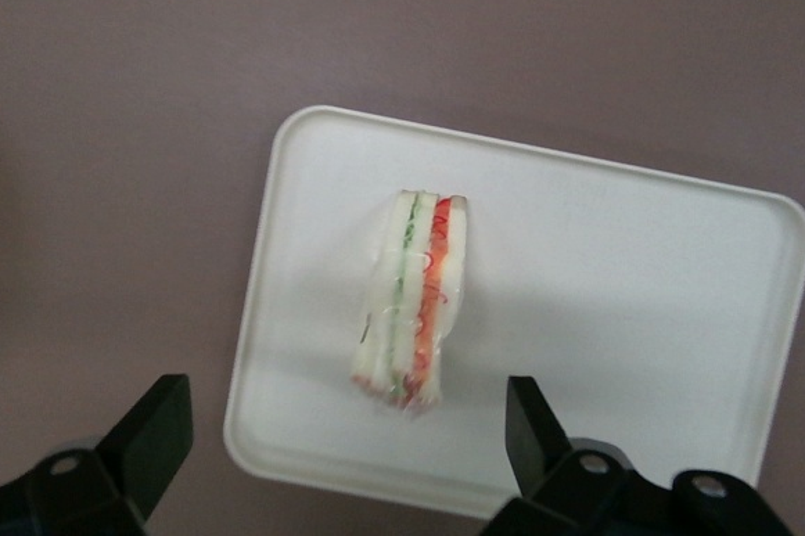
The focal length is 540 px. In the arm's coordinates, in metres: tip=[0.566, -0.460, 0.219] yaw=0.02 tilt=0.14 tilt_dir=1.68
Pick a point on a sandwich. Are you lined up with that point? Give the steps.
Sandwich: pixel (416, 301)
Going straight down, the gripper lands at: (375, 286)
Offset right in the picture: about 0.024 m
Offset up in the picture: about -0.005 m
Picture right, in the arm's axes = (cos(yaw), sin(yaw)) = (cos(0.02), sin(0.02)) = (1.000, 0.020)
Picture up, in the arm's axes = (-sin(yaw), cos(yaw)) = (-0.020, 1.000)
Move = offset right * picture right + offset up * picture up = 0.024 * (1.000, 0.020) + (-0.005) * (-0.020, 1.000) = (0.024, -0.005) m
Goal = tip + move = (0.566, -0.460) + (0.024, -0.005) = (0.590, -0.465) m
Length of the move = sqrt(0.024^2 + (-0.005)^2) = 0.025 m
Lined up (within 0.02 m)? 0.025 >= 0.02, so no
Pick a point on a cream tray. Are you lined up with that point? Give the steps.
Cream tray: pixel (613, 287)
Going straight down, the gripper lands at: (375, 286)
Offset right in the picture: about 0.167 m
Offset up in the picture: about -0.010 m
Picture right, in the arm's axes = (cos(yaw), sin(yaw)) = (cos(0.02), sin(0.02)) = (1.000, 0.020)
Picture up, in the arm's axes = (-sin(yaw), cos(yaw)) = (-0.020, 1.000)
Move = offset right * picture right + offset up * picture up = 0.167 * (1.000, 0.020) + (-0.010) * (-0.020, 1.000) = (0.167, -0.007) m
Goal = tip + move = (0.566, -0.460) + (0.167, -0.007) = (0.733, -0.467) m
Length of the move = sqrt(0.167^2 + (-0.007)^2) = 0.167 m
Lined up (within 0.02 m)? 0.167 >= 0.02, so no
